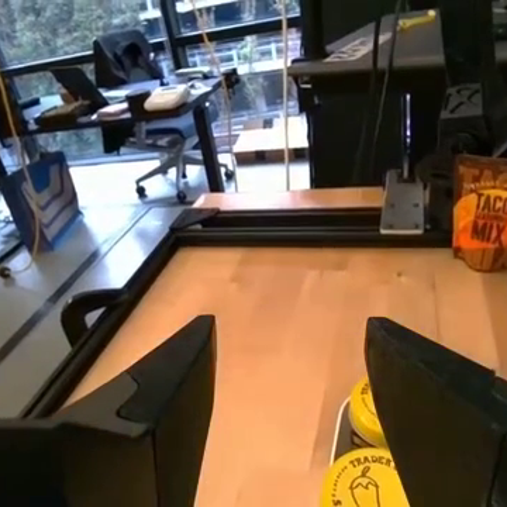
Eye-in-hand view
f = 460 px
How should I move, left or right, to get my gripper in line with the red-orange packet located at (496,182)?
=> right
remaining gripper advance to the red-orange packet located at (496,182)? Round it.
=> 35 cm
